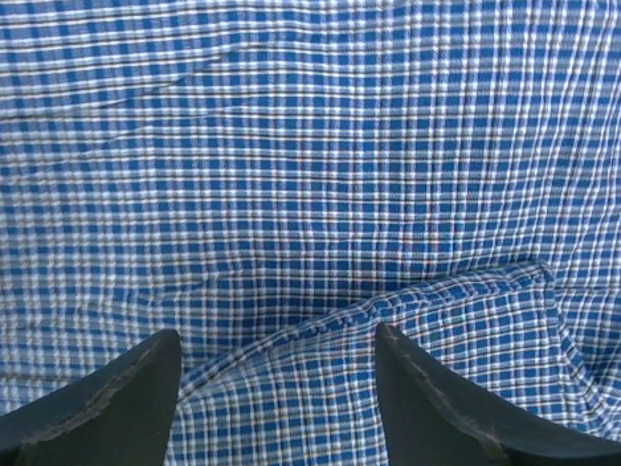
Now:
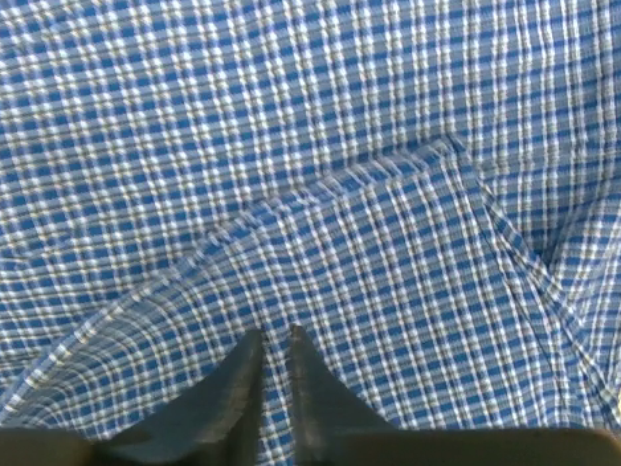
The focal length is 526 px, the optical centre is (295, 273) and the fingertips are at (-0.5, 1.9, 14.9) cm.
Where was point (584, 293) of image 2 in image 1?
out of view
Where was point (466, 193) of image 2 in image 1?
[545, 315]
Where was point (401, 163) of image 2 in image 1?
[500, 281]
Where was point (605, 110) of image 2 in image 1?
out of view
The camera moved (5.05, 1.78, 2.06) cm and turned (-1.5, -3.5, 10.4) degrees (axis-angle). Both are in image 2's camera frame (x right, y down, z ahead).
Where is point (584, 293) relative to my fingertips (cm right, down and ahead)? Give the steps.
In image 1: out of view, so can't triangulate
Depth by eye ~ 18.2 cm
Right of the camera = (x - centre x) * depth / focal length = (584 - 295) * 18.2 / 526 = 10.0 cm
Down from the camera = (y - centre y) * depth / focal length = (293 - 273) * 18.2 / 526 = 0.7 cm
Offset = (right, down, depth) - fingertips = (10.0, 0.7, 18.2) - (-0.5, 1.9, 14.9) = (10.5, -1.2, 3.3) cm
Between the fingers? no
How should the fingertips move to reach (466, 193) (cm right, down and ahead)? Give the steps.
In image 1: (545, 315)
Lens distortion: small
With the camera's turn undone = (545, 315) rotated by (1.5, 3.5, -10.4) degrees = (588, 252)
Parallax in x = 588 - 466 = 122 px
Pixels from centre = 588 - 295 = 293 px
Depth = (focal length * move right - pixels from centre * move ahead) / parallax = (526 * 5.05 - 293 * 2.06) / 122 = (2656.3 - 603.58) / 122 = 2052.72 / 122 = 16.8 cm
Right of the camera = (x - centre x) * depth / focal length = (466 - 295) * 16.8 / 526 = 5.5 cm
Down from the camera = (y - centre y) * depth / focal length = (193 - 273) * 16.8 / 526 = -2.6 cm
Offset = (right, down, depth) - fingertips = (5.5, -2.6, 16.8) - (-0.5, 1.9, 14.9) = (6.0, -4.5, 1.9) cm
Between the fingers? no
